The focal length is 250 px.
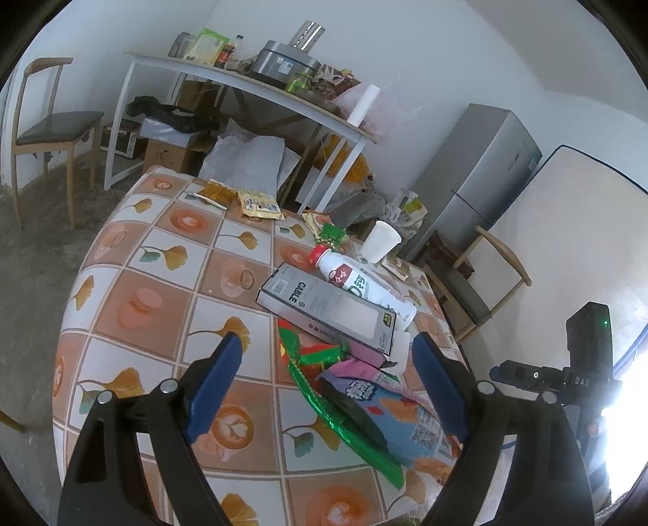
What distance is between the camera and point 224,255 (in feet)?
1.143

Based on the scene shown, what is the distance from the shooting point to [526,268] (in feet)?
4.128

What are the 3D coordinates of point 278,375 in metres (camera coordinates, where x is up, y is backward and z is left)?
(-0.111, -0.249, 0.050)

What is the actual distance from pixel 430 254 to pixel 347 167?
95.9cm

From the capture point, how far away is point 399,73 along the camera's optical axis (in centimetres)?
154.5

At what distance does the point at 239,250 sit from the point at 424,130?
220.8cm

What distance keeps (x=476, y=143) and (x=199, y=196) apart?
2004 mm

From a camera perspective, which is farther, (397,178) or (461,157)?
(397,178)

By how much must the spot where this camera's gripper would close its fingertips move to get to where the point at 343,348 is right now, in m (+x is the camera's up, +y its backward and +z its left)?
(-0.063, -0.178, -0.024)

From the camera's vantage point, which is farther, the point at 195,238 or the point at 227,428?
the point at 195,238

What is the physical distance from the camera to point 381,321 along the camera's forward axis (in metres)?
0.341

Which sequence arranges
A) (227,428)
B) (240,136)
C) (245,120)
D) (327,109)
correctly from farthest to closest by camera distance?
(245,120)
(240,136)
(327,109)
(227,428)

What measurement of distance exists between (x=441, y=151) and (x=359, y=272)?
2.134 m

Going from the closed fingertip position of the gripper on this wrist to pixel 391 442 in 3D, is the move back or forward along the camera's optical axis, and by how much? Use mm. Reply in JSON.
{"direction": "forward", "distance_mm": 29}

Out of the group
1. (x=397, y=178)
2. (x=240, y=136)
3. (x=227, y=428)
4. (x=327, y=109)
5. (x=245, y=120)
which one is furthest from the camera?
(x=397, y=178)

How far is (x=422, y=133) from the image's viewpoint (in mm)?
1885

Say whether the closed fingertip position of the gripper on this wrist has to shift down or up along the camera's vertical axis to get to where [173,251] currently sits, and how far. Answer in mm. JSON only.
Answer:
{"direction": "up", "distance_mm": 63}

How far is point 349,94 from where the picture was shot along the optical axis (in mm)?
780

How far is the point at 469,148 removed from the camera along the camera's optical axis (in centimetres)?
157.4

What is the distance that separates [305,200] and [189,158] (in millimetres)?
771

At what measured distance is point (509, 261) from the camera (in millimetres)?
1067

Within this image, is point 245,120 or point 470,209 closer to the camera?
point 245,120

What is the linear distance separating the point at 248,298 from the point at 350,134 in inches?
30.77

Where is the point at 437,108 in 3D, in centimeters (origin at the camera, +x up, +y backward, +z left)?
(148.2, -172.3, -102.2)

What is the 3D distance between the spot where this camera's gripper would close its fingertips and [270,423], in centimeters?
13.9

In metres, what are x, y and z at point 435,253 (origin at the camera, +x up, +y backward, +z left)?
(0.120, -1.472, -0.709)

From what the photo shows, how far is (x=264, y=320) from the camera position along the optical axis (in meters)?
0.298
